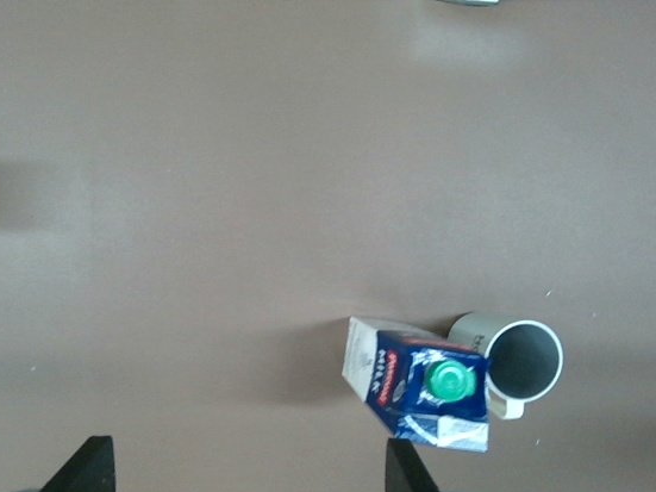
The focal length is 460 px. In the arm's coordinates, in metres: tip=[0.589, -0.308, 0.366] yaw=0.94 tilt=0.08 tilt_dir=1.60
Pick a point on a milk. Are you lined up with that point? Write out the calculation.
Milk: pixel (424, 386)
Going straight down, the gripper lands at: (249, 332)
Error right in the picture ≈ 0.132 m
Error up in the picture ≈ -0.020 m
Picture right, in the arm's axes = (cos(yaw), sin(yaw)) = (cos(0.94), sin(0.94)) = (0.590, 0.808)
Picture up, in the arm's axes = (-sin(yaw), cos(yaw)) = (-0.808, 0.590)
Move = error right · picture right + error up · picture up = 0.132 · (0.590, 0.808) + (-0.020) · (-0.808, 0.590) = (0.094, 0.095) m
New position = tip + move = (0.589, -0.308) + (0.094, 0.095) = (0.683, -0.213) m
Length of the move = √(0.094² + 0.095²) = 0.134 m
Lined up (within 0.02 m)? 0.134 ≥ 0.02, so no
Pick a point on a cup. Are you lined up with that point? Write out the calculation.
Cup: pixel (525, 363)
Going straight down, the gripper lands at: (249, 332)
Error right in the picture ≈ 0.303 m
Error up in the picture ≈ -0.035 m
Picture right, in the arm's axes = (cos(yaw), sin(yaw)) = (cos(0.94), sin(0.94)) = (0.590, 0.808)
Picture up, in the arm's axes = (-sin(yaw), cos(yaw)) = (-0.808, 0.590)
Move = error right · picture right + error up · picture up = 0.303 · (0.590, 0.808) + (-0.035) · (-0.808, 0.590) = (0.207, 0.224) m
New position = tip + move = (0.589, -0.308) + (0.207, 0.224) = (0.796, -0.084) m
Length of the move = √(0.207² + 0.224²) = 0.305 m
Lined up (within 0.02 m)? 0.305 ≥ 0.02, so no
